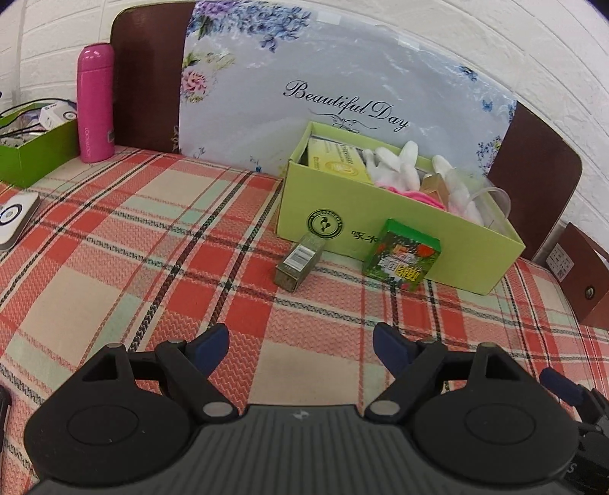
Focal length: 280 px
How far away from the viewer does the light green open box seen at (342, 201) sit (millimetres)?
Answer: The light green open box seen at (342, 201) sits about 255 millimetres away.
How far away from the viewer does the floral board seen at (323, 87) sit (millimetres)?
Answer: The floral board seen at (323, 87) sits about 321 millimetres away.
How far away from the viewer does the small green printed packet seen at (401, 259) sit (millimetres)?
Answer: The small green printed packet seen at (401, 259) sits about 262 millimetres away.
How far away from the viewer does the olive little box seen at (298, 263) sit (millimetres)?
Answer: The olive little box seen at (298, 263) sits about 242 millimetres away.
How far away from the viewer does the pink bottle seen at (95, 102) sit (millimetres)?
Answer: The pink bottle seen at (95, 102) sits about 293 millimetres away.
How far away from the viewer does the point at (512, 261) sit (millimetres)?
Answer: The point at (512, 261) sits about 260 millimetres away.
